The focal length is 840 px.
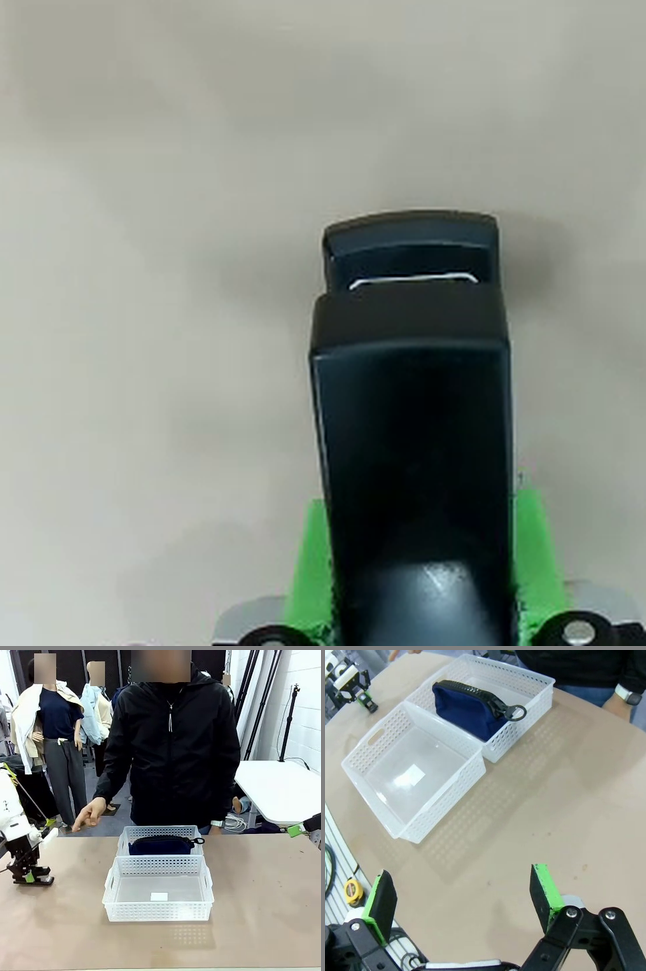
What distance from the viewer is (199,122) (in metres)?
0.17

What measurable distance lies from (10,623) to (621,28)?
219 mm

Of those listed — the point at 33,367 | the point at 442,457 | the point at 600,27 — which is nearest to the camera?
the point at 442,457

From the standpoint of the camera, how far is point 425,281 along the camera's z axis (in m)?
0.13

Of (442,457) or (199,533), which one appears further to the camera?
(199,533)

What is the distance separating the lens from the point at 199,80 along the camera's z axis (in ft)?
0.56

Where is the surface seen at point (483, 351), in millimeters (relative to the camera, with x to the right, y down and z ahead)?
(22, 4, 113)

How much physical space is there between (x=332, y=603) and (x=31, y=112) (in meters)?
0.12

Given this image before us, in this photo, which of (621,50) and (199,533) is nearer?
(621,50)

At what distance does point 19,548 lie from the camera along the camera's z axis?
21.1cm

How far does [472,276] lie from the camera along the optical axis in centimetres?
14.2

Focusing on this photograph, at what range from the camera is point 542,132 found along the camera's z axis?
166 mm

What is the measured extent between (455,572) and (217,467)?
0.286ft

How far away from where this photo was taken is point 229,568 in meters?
0.20

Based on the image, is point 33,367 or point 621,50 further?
point 33,367

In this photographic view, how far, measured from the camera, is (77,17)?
0.17 metres

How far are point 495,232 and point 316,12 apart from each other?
2.40 inches

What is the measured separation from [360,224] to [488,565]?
62 millimetres

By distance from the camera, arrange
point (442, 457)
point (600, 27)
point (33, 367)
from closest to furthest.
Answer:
point (442, 457) < point (600, 27) < point (33, 367)

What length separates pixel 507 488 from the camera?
118 millimetres

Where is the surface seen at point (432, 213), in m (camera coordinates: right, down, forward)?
(0.019, -0.020, 0.148)

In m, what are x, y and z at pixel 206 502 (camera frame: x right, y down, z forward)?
(-0.029, 0.043, 0.200)
